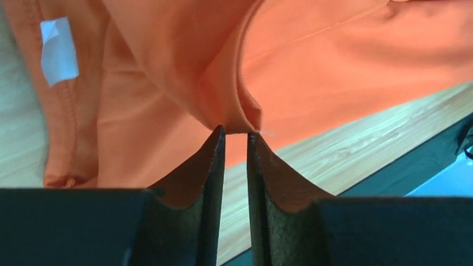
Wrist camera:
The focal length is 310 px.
The white label at 59,62 lies, in relation to the orange cloth at 310,9, on the left side of it in the image.
Vertical direction in the photo, the white label at 59,62 to the orange cloth at 310,9: up.
